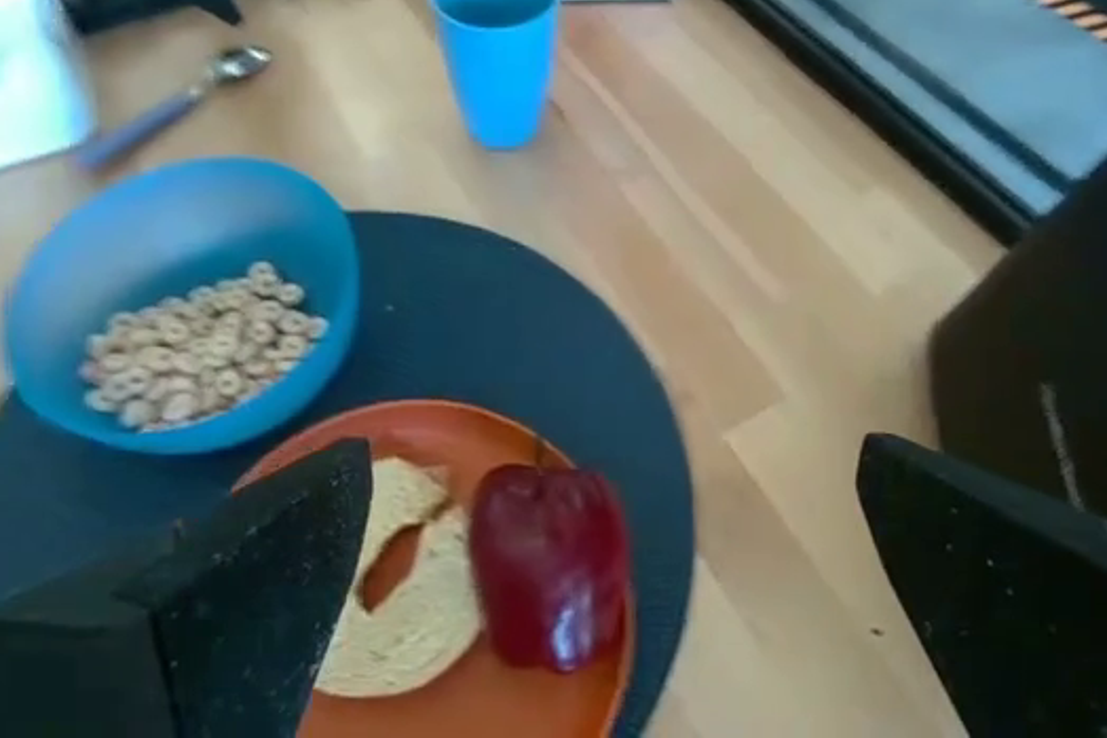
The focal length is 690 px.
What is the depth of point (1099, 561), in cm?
6.6
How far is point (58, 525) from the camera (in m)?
0.345
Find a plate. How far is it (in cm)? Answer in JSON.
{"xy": [491, 698], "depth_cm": 29.6}
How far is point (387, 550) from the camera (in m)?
0.319
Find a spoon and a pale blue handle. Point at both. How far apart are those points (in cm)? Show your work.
Spoon: at (241, 62), depth: about 52.9 cm
Pale blue handle: at (96, 155), depth: about 47.6 cm
Offset across the image: about 11.8 cm
Depth offset = 52.9 - 47.6 = 5.3 cm
Straight-line distance = sqrt(offset across the image^2 + depth offset^2) = sqrt(11.8^2 + 5.3^2) = 12.9 cm
